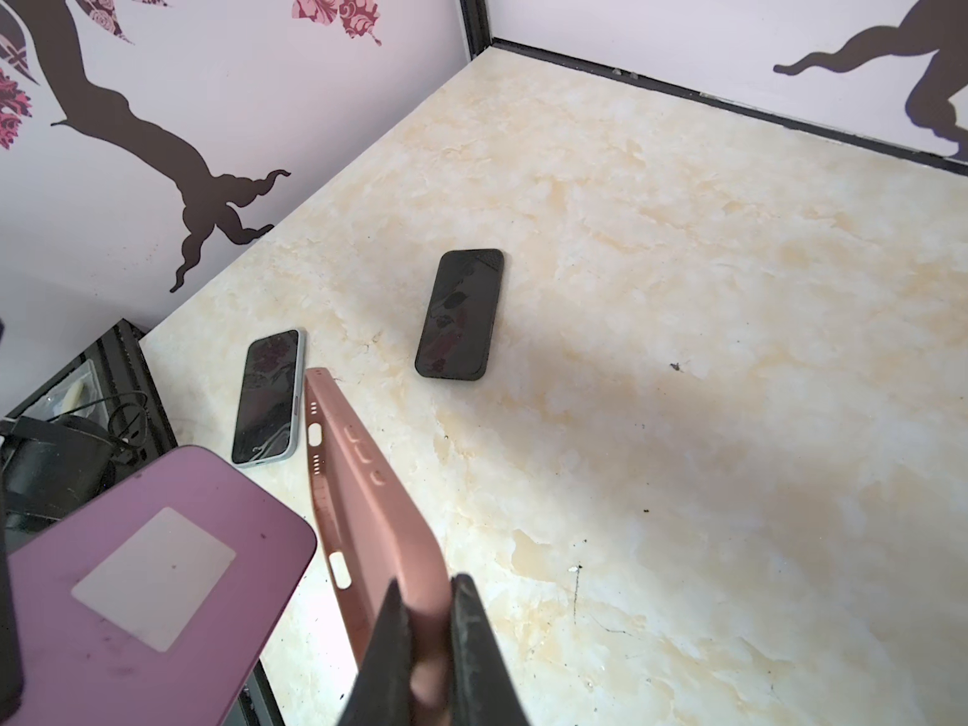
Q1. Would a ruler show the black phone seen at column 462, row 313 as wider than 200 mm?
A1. no

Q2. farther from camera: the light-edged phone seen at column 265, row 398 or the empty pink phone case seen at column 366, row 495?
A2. That would be the light-edged phone.

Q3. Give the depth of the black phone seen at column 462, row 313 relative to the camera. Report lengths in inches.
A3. Approximately 17.5 in.

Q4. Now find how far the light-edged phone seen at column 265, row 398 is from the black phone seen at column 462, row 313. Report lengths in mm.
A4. About 234 mm.

